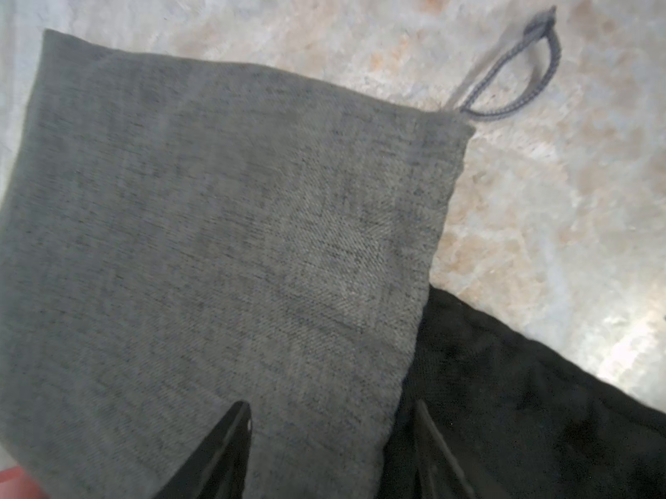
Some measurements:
The grey pouch at [220, 216] lies ahead of the gripper tips, along the gripper axis, by 6 centimeters.
The lateral move that lines the hand up with the black pouch at [544, 410] is 7 centimeters right.
Measured left/right from the fingertips, the grey pouch at [220, 216] sits 5 centimeters left.
From the lens, the black pouch at [544, 410] is about 10 centimeters away.
